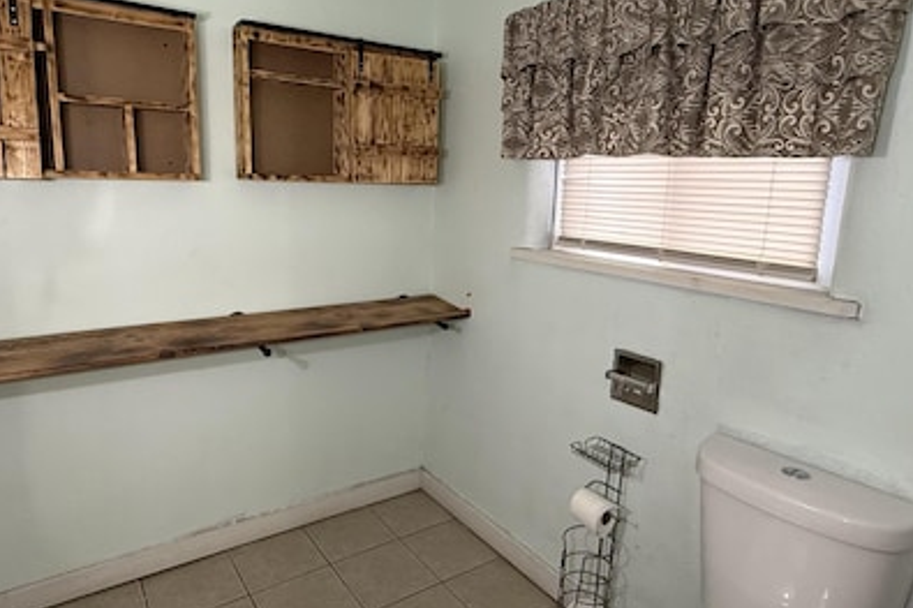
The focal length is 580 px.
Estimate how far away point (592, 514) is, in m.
1.709
